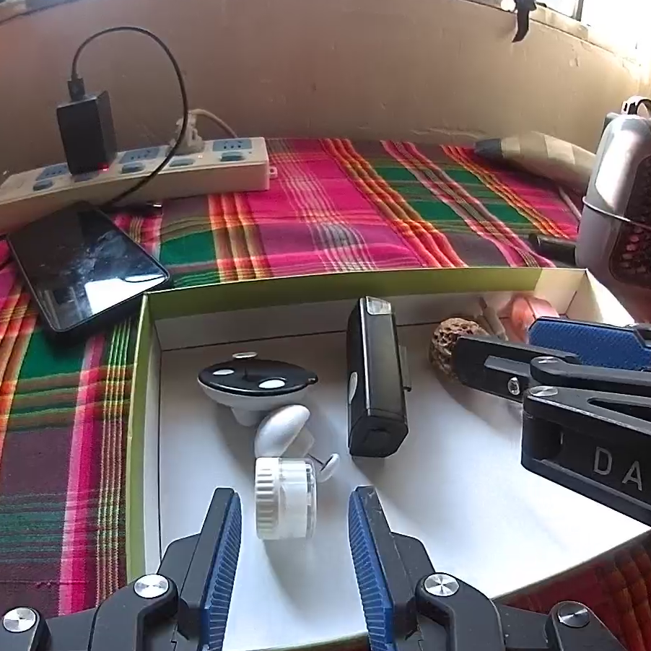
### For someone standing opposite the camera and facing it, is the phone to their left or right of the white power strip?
right

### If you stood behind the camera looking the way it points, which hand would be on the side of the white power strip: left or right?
left

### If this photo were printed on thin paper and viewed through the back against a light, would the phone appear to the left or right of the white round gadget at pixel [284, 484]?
right

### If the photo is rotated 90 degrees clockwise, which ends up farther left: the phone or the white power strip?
the phone

